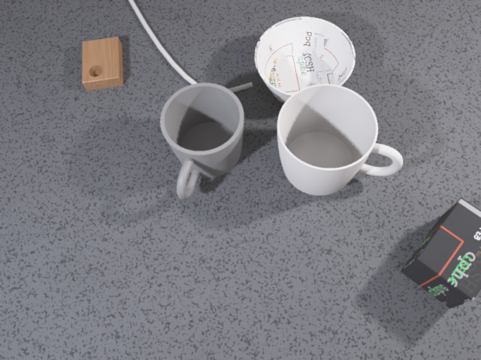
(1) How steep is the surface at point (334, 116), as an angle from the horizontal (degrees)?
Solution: 84 deg
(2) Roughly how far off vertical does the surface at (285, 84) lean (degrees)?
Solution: 90 deg
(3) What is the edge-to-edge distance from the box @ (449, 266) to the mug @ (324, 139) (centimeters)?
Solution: 6.3 centimetres
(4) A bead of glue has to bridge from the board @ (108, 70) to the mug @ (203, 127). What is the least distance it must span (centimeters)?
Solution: 11.2 centimetres
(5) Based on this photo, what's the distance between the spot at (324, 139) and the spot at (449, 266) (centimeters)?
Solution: 20.0 centimetres
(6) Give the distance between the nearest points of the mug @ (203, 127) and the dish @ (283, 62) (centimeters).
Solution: 4.9 centimetres
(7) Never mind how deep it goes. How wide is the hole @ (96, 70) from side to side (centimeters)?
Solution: 1.9 centimetres
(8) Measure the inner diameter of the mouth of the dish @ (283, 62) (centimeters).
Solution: 11.5 centimetres
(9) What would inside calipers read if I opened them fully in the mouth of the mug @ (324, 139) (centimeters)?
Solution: 9.6 centimetres
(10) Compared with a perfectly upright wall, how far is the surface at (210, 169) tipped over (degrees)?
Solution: 5 deg
